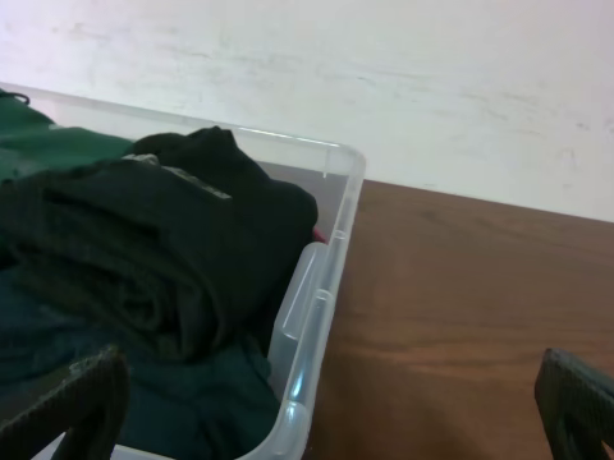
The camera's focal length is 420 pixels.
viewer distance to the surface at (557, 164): 21.8 inches
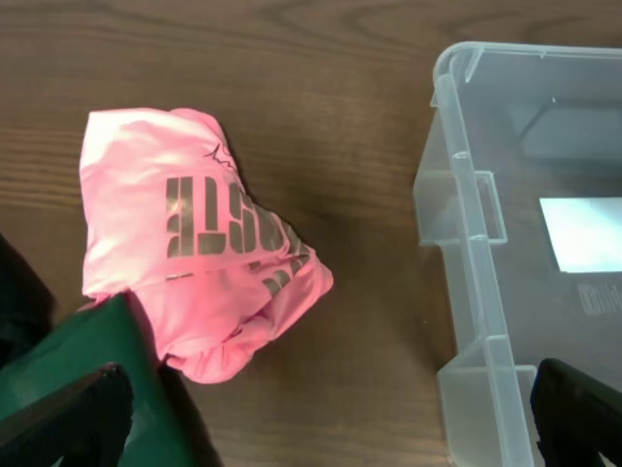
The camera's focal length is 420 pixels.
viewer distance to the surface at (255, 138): 15.4 inches
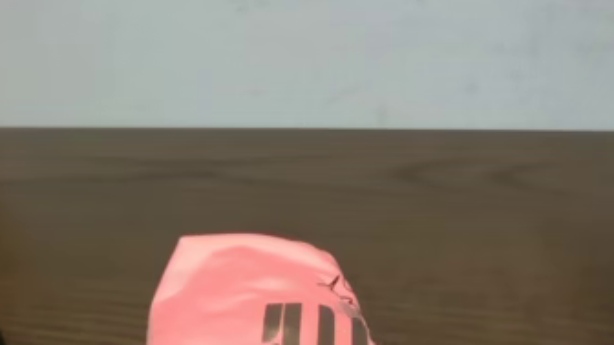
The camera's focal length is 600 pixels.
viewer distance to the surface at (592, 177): 19.7 inches
